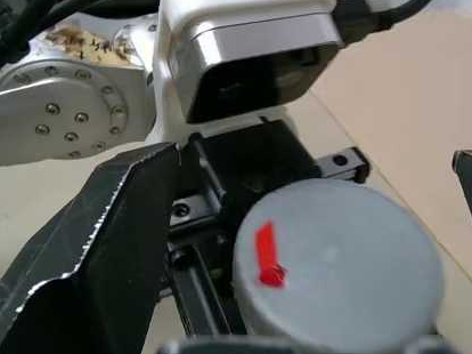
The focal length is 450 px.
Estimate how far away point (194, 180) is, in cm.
15.2
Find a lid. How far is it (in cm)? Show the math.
Pixel: (336, 266)
Edges: (234, 245), (442, 297)
Apparent size = √((442 − 234)² + (297 − 245)²) = 214 px
Actual size ≈ 4.9 cm
Distance = focal length × actual size / apparent size = 450 × 4.9 / 214 = 10.3 cm
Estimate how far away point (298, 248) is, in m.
0.107
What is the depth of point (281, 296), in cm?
9.7
